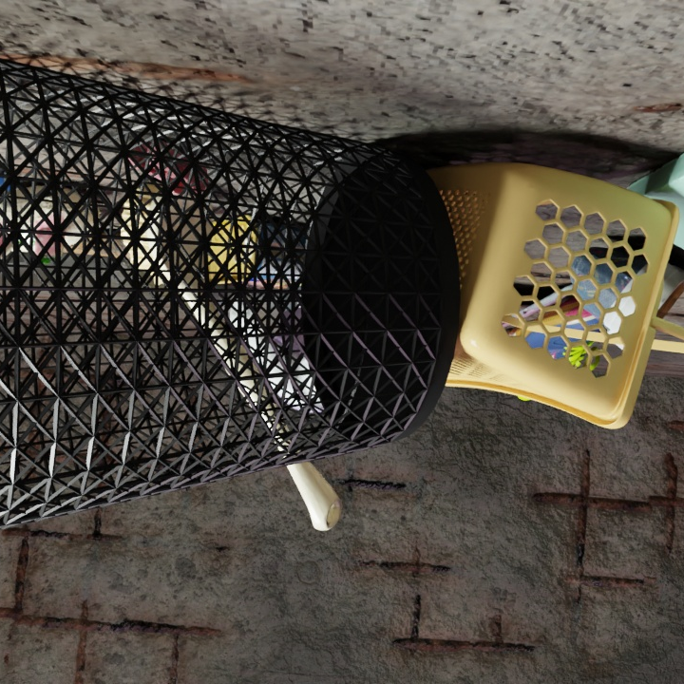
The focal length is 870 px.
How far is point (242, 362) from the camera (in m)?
0.574
